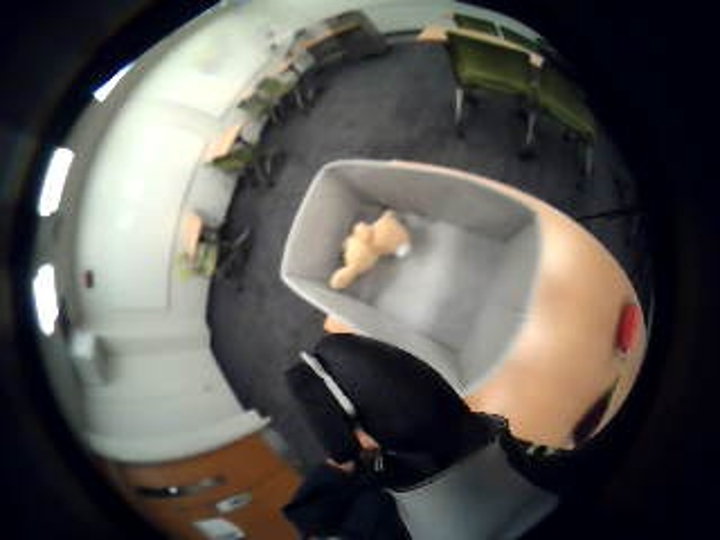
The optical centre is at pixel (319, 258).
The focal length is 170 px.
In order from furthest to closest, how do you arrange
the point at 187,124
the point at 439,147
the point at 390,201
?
the point at 187,124
the point at 439,147
the point at 390,201

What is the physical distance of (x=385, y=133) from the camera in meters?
1.135

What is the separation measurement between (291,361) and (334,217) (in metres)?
1.379

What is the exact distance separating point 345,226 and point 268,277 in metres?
1.352

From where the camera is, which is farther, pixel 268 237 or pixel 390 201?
pixel 268 237

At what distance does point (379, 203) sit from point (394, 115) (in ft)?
4.586

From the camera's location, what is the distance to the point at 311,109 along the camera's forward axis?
1674mm

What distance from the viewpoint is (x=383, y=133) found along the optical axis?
1.143 m

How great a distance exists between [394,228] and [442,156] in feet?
3.565

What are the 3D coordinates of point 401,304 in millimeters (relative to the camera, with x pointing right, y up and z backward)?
(160, -91, -317)

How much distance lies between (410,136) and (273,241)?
1.453 meters

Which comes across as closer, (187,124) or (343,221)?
(343,221)

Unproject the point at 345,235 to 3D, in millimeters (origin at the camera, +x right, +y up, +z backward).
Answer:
(55, 51, -374)

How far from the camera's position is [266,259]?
1.633m

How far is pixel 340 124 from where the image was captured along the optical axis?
1.396 m

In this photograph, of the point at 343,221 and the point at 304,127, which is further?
the point at 304,127

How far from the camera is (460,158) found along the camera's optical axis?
0.814 m

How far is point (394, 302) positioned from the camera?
325 millimetres

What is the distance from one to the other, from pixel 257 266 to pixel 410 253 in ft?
5.239

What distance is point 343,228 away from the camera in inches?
14.35

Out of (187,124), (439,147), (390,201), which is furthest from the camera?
(187,124)

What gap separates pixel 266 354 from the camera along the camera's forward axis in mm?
1485

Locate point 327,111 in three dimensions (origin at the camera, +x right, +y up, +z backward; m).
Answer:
(0.079, 1.597, -1.528)
